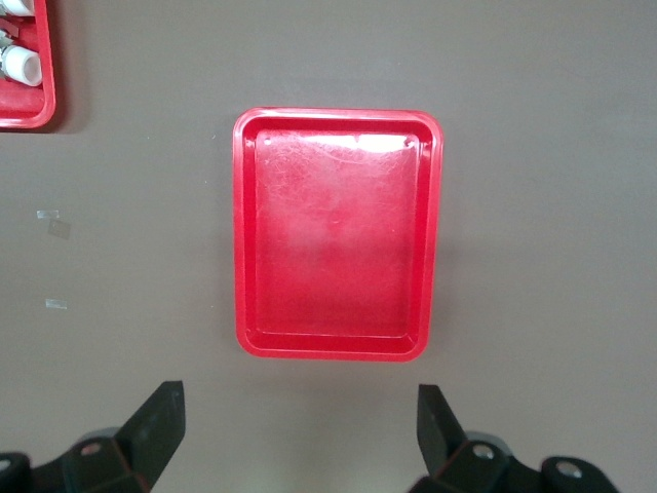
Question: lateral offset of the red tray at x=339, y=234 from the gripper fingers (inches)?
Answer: Right by 1 in.

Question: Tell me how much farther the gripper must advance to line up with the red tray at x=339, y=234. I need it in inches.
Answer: 15 in.

